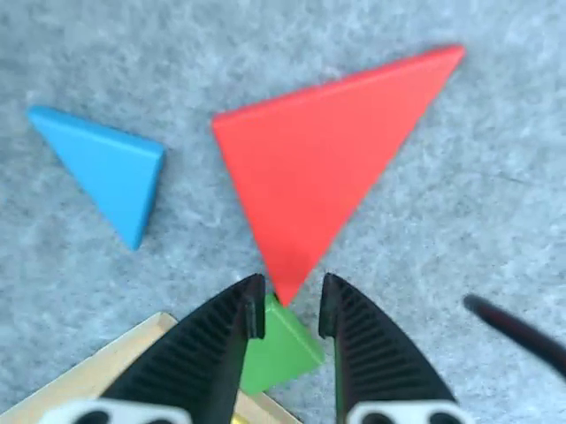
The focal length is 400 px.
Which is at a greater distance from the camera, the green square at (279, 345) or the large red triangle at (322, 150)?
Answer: The farther one is the green square.
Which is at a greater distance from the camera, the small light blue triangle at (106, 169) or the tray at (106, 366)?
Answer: The farther one is the tray.
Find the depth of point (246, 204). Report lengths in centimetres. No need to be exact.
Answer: About 12 centimetres.
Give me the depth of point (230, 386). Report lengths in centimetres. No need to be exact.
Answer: I'd estimate 9 centimetres.
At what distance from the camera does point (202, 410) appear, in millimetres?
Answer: About 75 millimetres.
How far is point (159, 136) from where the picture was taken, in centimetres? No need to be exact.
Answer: About 11 centimetres.
